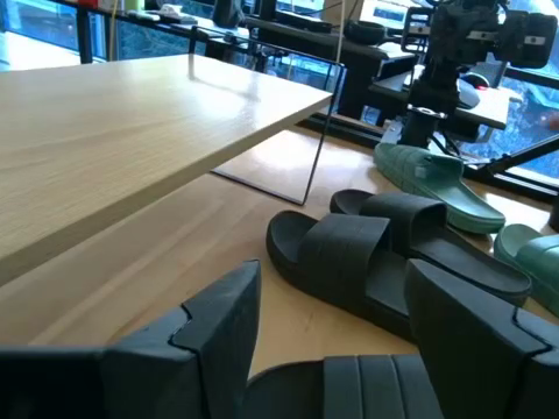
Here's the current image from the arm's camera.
<question>In this picture, how far from the camera is the black slides at (x=383, y=262)? A rough figure will do.</question>
<answer>approx. 38 centimeters</answer>
<question>Which is the more faraway one, the point at (x=301, y=336) or the point at (x=493, y=368)?</question>
<answer>the point at (x=301, y=336)</answer>
<question>What's the spatial distance between the point at (x=367, y=146) and the black slides at (x=383, y=262)? A rough figure will do.</question>
<answer>approx. 43 centimeters</answer>
<question>So how far away from us is the point at (x=35, y=260) in this picture? A rough figure will do.</question>
<answer>approx. 14 centimeters</answer>
<question>I'd like the distance from the camera to the point at (x=309, y=136). A rough figure will do.</question>
<answer>approx. 76 centimeters</answer>
<question>Is the point at (x=525, y=326) nearer than 2.9 centimeters to the camera or not? Reply YES or NO.</question>
<answer>NO</answer>
